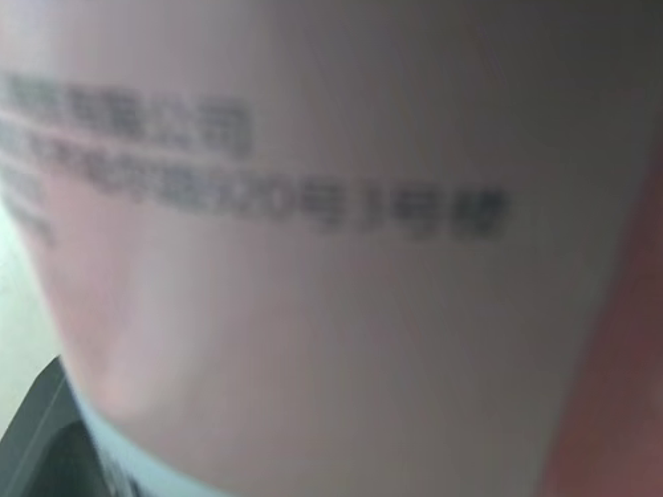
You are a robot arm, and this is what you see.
Input: the depth at pixel (184, 225), in centimetres?
Output: ~6.0 centimeters
Input: What distance separates pixel (641, 461) from the camera, in centimetres?
Output: ~7.2 centimeters
Input: 4 centimeters — is pixel (496, 444) closer than that to the camera? True or false?
Output: false
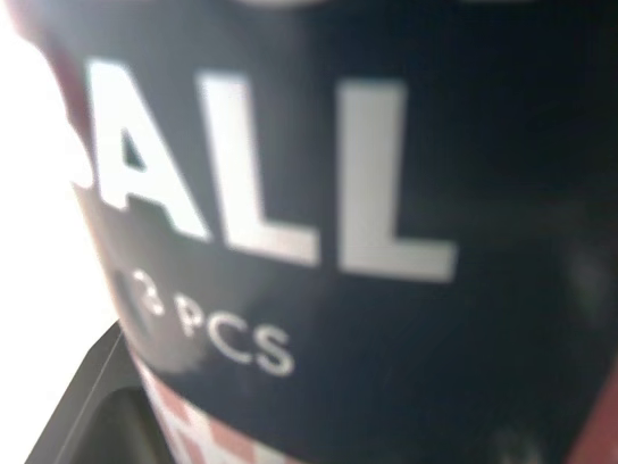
Input: the depth at pixel (493, 372), in centimetres?
Output: ~6.0 centimeters
Input: What distance separates pixel (218, 364) from the camera, in centimetres?
Output: ~7.8 centimeters
Input: 3 centimeters — is pixel (473, 174) closer than that to the camera? True or false?
Output: false
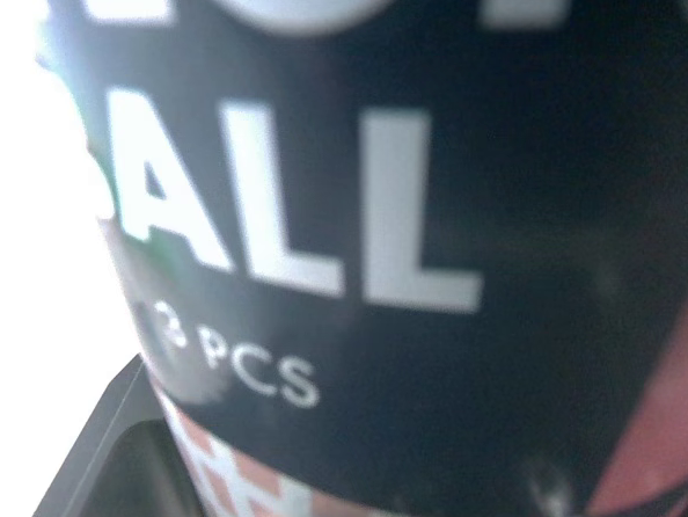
Input: the depth at pixel (465, 432), in centimetres?
Output: ~6.8 centimeters
Input: What distance separates pixel (622, 52) from the camera, in centimetres?
Output: ~4.6 centimeters
Input: 5 centimeters — is pixel (526, 443) closer than that to the camera? True or false?
Output: false
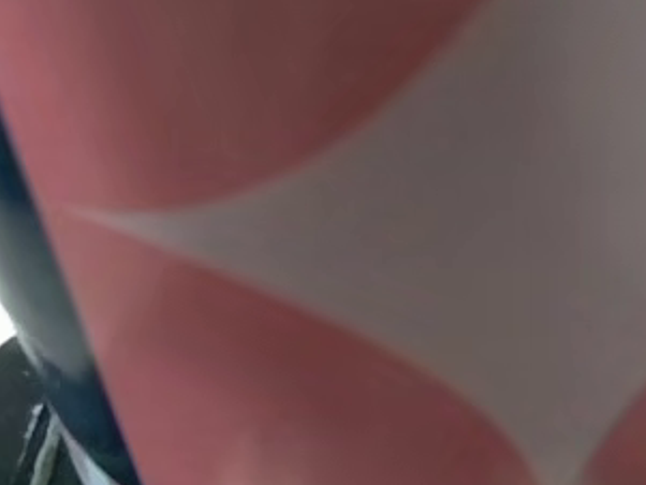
Input: the depth at pixel (273, 26), in centimetres?
Output: ~3.9 centimeters
Input: What distance separates pixel (226, 136) from the camera, in centimetres?
Output: ~4.2 centimeters
Input: 6.2 centimeters — is pixel (597, 18) closer than that to the camera? True or false?
Output: true
